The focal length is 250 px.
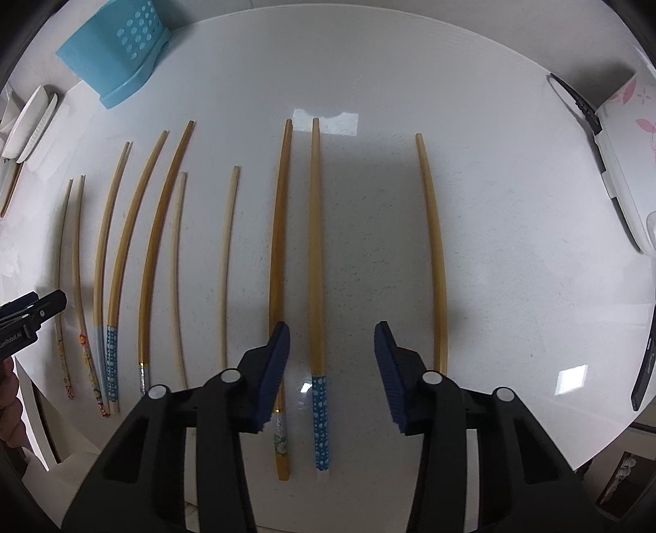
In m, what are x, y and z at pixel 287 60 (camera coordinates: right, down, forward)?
(-0.037, -0.184, 0.165)

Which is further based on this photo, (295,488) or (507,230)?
(507,230)

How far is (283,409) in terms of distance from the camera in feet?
0.40

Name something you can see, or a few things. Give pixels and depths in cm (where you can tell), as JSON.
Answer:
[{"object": "dark phone", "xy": [644, 369]}, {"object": "rice cooker", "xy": [632, 123]}, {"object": "darker chopstick", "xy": [279, 230], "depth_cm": 13.9}, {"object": "blue utensil holder", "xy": [119, 49]}]

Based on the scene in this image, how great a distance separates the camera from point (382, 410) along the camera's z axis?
12.3cm

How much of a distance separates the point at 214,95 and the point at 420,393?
24.1cm

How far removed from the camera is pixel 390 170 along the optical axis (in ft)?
0.48

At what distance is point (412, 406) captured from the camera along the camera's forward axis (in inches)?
2.56

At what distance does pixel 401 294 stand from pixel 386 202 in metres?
0.05

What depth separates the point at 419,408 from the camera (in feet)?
0.21

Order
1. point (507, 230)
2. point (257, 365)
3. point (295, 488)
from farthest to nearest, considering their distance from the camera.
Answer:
point (507, 230) → point (295, 488) → point (257, 365)

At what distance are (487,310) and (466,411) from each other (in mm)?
88

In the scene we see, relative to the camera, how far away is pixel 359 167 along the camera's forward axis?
146 millimetres

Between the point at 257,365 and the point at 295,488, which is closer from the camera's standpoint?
the point at 257,365

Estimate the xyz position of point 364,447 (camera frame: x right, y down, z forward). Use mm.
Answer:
(20, 99, 118)

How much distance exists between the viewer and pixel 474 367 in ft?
0.41

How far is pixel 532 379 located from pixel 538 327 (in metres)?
0.04

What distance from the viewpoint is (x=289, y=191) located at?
14.4cm
